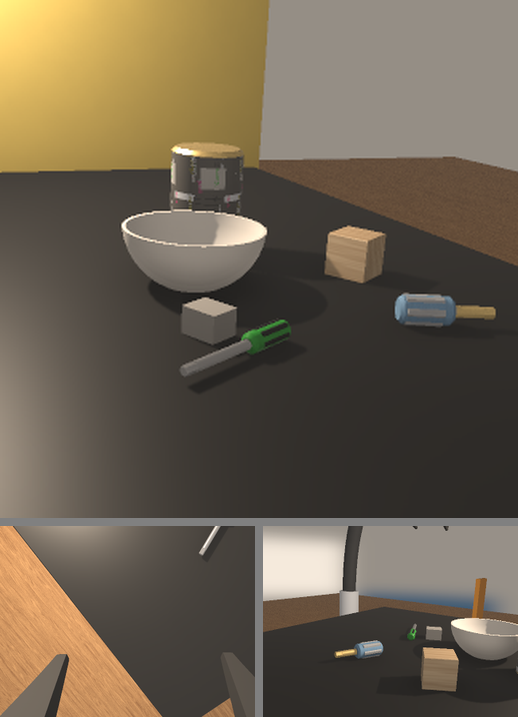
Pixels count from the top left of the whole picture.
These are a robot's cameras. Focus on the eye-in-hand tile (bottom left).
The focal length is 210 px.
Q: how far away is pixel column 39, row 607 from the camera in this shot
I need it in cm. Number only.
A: 106.6
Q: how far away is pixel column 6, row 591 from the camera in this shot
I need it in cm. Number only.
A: 107.4
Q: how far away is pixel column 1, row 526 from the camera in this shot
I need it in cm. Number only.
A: 103.7
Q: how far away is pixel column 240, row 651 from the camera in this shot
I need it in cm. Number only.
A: 35.7
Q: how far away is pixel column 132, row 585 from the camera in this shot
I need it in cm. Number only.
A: 36.4
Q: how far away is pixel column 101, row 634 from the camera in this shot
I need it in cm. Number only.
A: 38.0
